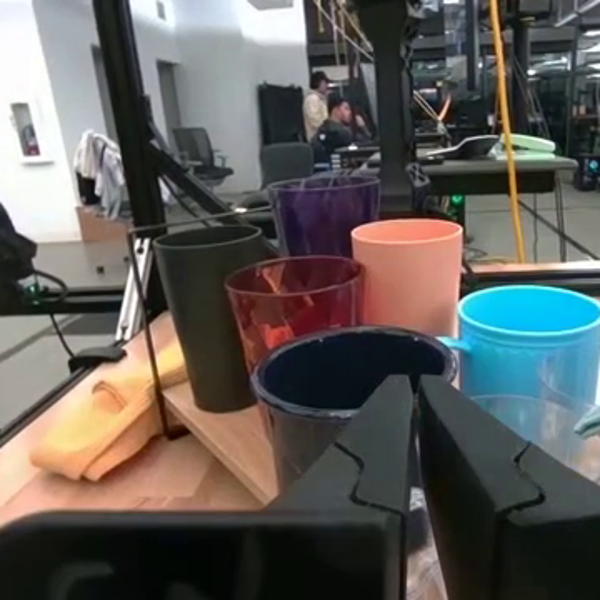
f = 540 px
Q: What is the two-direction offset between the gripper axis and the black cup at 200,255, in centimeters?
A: The gripper should go 12.7 cm to the left and 4.3 cm down.
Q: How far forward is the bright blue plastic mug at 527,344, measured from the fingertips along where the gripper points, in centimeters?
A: I'd say 17.1 cm.
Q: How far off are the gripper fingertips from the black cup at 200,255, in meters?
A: The black cup at 200,255 is 0.293 m away.
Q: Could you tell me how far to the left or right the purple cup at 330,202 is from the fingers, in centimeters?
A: Estimate: 4.1 cm to the left.
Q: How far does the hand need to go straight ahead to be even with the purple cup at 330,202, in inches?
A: Looks like 12.1 in.
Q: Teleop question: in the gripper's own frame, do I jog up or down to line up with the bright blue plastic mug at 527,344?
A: Move down.
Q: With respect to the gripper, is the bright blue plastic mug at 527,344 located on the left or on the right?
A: I'm going with right.
